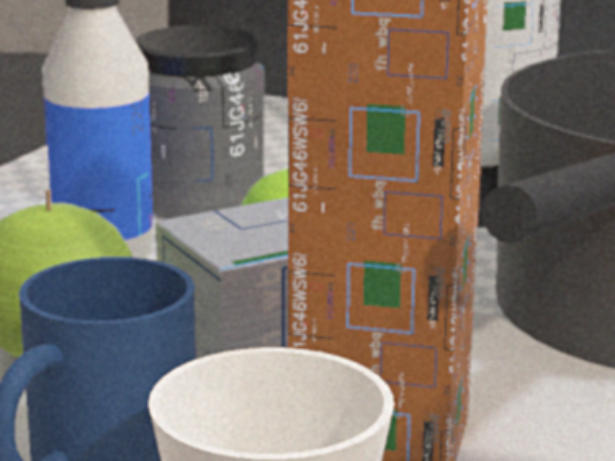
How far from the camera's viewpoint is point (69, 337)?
24.23 inches

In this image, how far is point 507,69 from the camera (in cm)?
92.4

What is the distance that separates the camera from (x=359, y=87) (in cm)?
60.3

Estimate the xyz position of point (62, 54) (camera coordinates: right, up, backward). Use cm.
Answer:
(-13.4, 9.7, -86.0)

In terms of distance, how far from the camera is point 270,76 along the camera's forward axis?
1.227 m

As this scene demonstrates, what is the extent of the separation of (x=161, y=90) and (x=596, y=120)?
0.256m

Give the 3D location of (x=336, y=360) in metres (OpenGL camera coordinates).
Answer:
(0.011, -0.049, -0.596)

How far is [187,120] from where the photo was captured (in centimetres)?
93.8

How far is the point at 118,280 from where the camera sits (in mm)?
679

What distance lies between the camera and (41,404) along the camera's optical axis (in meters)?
0.636

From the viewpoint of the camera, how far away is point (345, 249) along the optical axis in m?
0.627

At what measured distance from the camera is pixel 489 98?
0.929 m

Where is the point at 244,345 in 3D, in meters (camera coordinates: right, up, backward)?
(-0.030, -0.054, -0.738)
